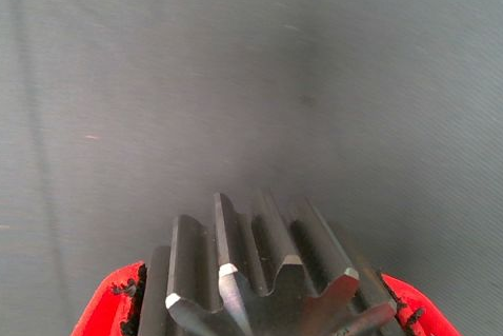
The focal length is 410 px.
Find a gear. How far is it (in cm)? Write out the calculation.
Pixel: (268, 332)
Edges: (142, 312), (395, 312)
Span in the image = 395 - 142 = 253 px
True span: about 4.4 cm
Distance = focal length * true span / span in the image = 410 * 4.4 / 253 = 7.1 cm
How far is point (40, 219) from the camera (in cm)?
14.3
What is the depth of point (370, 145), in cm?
13.1
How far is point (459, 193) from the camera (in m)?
0.134
